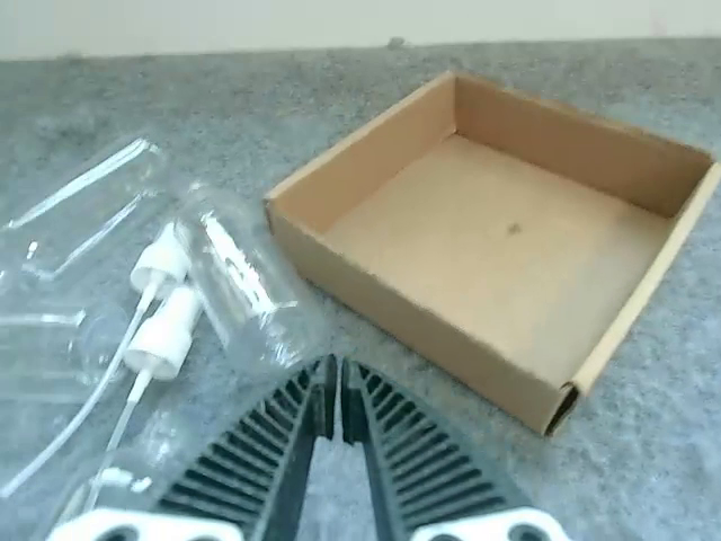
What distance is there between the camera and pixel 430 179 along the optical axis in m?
0.30

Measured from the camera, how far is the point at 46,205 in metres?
0.30

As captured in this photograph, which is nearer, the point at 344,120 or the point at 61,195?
the point at 61,195

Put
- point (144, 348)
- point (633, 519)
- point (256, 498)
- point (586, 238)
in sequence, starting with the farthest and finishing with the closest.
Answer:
point (586, 238) → point (144, 348) → point (633, 519) → point (256, 498)

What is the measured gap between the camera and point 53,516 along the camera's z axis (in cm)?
18.4

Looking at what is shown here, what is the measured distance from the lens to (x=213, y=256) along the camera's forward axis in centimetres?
22.6

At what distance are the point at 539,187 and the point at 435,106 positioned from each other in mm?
76

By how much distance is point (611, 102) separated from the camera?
34.9cm

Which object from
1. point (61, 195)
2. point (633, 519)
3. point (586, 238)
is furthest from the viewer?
point (61, 195)

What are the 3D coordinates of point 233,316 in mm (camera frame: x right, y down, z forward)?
(-58, 18, 209)

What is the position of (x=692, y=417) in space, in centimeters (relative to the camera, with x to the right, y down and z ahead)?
(12.3, 5.7, 19.8)

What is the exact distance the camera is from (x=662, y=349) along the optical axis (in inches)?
8.60

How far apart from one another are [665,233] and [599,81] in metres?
0.16

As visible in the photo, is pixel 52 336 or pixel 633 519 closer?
pixel 633 519

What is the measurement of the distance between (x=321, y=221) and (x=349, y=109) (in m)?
0.13

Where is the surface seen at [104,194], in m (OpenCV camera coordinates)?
(-0.163, -0.046, 0.307)

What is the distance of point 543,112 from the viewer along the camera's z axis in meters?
0.29

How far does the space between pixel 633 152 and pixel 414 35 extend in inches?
8.80

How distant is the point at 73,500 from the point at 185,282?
0.10 m

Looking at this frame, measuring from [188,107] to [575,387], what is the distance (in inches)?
12.79

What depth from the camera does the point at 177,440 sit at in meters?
0.20

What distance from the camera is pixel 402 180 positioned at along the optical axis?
300 millimetres

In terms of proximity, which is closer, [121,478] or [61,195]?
[121,478]
